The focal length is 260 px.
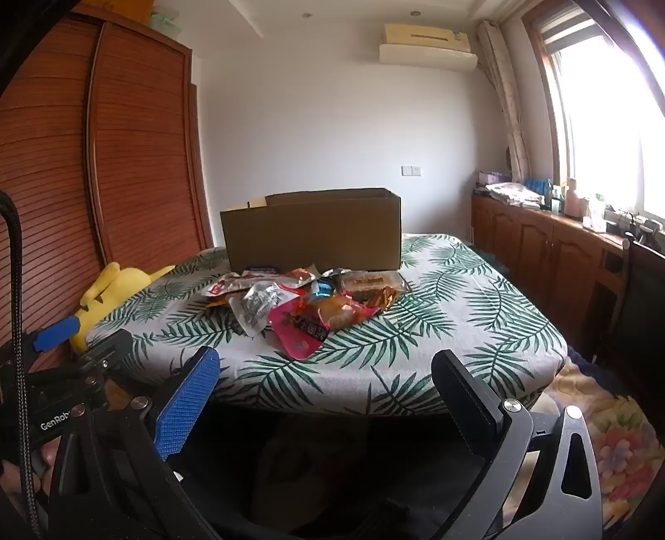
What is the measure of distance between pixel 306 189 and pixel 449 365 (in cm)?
222.2

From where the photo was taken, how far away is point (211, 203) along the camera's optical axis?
7.475 ft

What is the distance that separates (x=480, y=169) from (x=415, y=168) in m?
0.648

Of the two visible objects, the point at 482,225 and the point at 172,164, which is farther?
the point at 482,225

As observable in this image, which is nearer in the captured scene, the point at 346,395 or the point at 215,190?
the point at 346,395

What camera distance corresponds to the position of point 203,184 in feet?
7.123

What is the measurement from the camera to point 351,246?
406mm

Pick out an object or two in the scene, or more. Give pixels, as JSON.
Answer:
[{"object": "low wooden cabinet", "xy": [553, 258]}, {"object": "floral rug", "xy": [603, 436]}]

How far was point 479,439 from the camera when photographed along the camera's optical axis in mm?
61

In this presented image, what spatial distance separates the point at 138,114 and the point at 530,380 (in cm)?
142.1

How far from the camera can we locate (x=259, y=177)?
2.147 metres

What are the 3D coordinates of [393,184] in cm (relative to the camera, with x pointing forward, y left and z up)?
(206.1, -58.0, 79.8)

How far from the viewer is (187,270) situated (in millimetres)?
512

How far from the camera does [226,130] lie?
1.971 m

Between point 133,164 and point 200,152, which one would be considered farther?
point 200,152

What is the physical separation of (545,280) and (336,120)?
1.961 meters

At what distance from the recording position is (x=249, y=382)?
20.7cm

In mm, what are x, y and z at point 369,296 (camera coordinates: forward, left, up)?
(330, -57, -27)
